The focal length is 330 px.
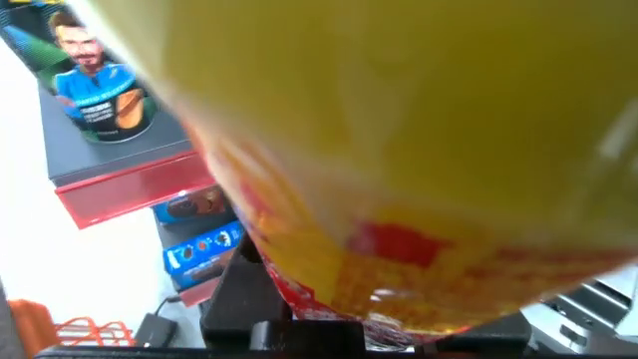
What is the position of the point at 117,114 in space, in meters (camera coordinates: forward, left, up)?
(0.258, 0.161, 0.056)

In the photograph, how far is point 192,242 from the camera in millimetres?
556

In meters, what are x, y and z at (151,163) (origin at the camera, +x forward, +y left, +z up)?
(0.272, 0.140, 0.017)

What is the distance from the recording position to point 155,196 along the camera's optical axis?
0.286m

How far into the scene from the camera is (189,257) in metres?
0.541

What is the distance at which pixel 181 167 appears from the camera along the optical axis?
0.284 m

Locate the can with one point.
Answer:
[400,150]

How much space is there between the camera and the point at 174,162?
0.279 meters

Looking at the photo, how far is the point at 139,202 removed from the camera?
283 millimetres

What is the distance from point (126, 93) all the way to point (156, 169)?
2.51 inches

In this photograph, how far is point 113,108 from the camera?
254mm

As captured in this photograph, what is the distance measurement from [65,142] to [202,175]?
0.368ft

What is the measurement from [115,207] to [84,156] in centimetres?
4.8

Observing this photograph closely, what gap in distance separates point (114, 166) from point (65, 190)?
0.127ft

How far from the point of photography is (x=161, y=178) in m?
0.281
